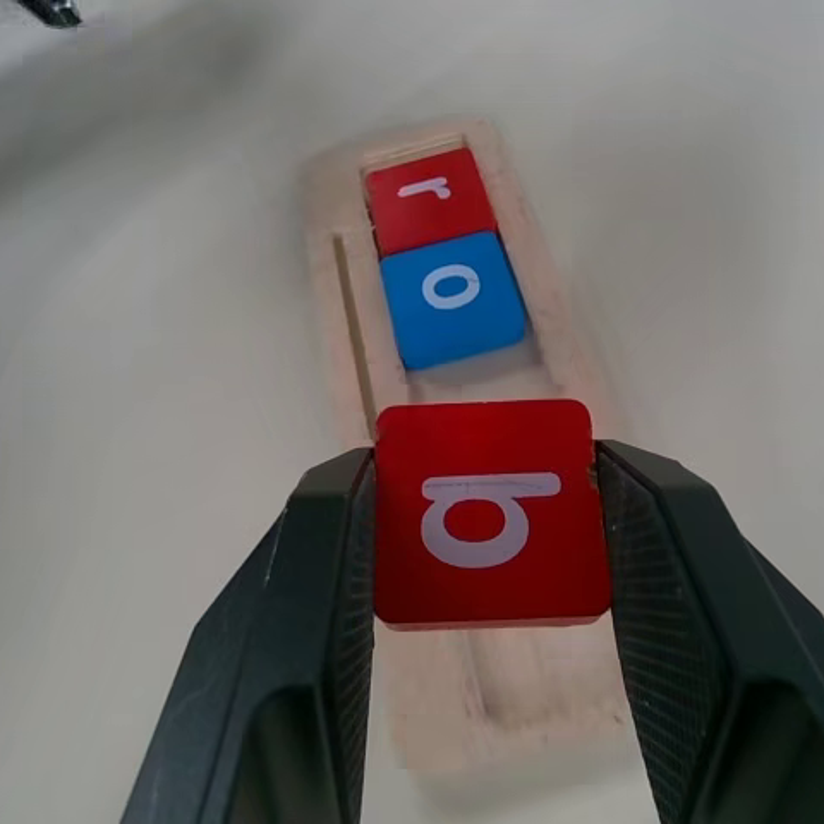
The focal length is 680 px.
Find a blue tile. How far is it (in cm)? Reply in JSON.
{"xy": [452, 296], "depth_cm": 17.1}
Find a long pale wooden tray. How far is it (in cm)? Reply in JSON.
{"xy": [479, 696], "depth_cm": 13.9}
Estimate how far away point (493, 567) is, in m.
0.09
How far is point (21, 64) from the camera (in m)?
0.27
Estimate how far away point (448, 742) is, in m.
0.14
